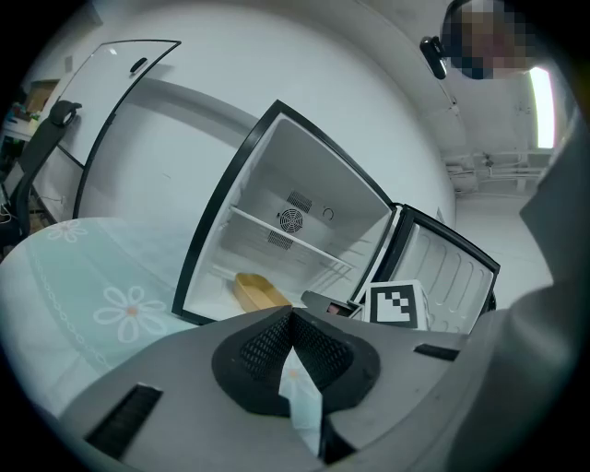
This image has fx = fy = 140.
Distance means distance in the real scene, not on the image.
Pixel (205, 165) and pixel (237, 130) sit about 0.300 m from each other.
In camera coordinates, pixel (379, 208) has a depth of 0.357 m.
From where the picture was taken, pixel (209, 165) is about 0.712 m away.
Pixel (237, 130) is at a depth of 0.716 m.
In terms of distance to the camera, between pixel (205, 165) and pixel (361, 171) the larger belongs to pixel (205, 165).
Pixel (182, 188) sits 0.677 m from the camera.
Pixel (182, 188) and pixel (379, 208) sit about 0.989 m from each other.
